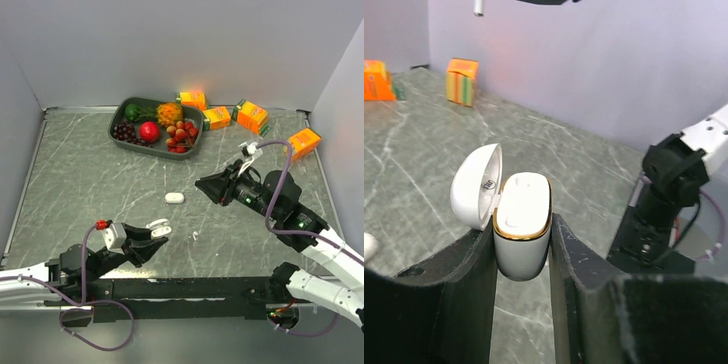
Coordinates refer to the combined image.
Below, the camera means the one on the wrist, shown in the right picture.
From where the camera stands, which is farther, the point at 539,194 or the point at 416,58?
the point at 416,58

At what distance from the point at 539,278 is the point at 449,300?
1.129 feet

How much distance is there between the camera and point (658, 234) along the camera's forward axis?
483mm

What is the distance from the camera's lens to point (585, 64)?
0.72 meters

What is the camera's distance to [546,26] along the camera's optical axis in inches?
28.21

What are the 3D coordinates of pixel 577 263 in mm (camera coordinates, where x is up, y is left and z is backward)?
(-23, -9, -84)

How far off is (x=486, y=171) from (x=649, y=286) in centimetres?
9.4

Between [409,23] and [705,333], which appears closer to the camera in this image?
[705,333]

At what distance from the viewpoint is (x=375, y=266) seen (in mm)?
354

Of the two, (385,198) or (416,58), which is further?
(416,58)

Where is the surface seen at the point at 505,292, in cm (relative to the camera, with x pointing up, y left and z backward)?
(-13.7, 5.0, -36.2)

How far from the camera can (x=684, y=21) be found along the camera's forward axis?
597 millimetres

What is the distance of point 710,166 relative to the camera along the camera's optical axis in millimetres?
411

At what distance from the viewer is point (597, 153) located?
0.68 metres

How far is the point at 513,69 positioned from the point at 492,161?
2.445 feet

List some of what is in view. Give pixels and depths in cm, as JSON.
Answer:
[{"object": "open case", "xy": [521, 223], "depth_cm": 11.1}]

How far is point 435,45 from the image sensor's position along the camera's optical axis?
2.885 ft

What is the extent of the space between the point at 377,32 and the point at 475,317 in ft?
2.89
